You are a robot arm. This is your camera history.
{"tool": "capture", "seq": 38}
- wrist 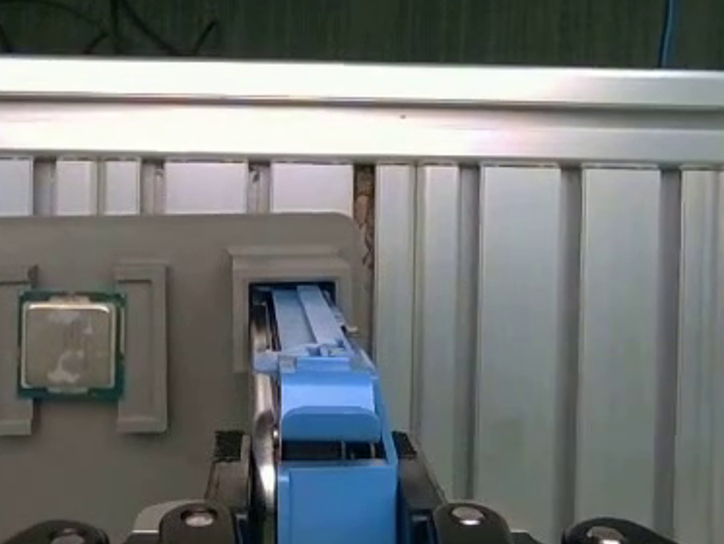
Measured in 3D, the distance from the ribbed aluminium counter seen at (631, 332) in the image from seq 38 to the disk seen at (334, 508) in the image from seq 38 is 213 mm.
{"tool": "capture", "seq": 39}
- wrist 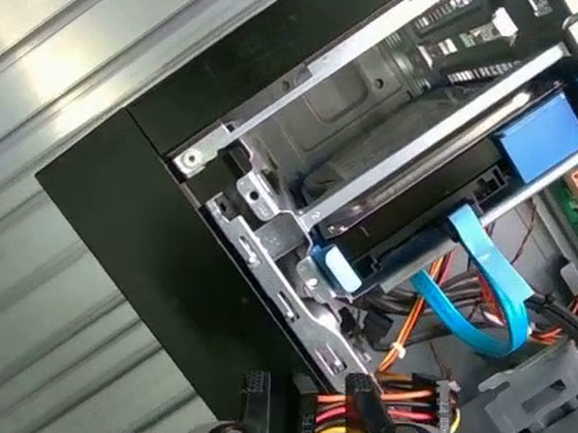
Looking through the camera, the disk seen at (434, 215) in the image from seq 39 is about 191 mm away.
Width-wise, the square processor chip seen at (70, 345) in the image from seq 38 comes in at 36 mm.
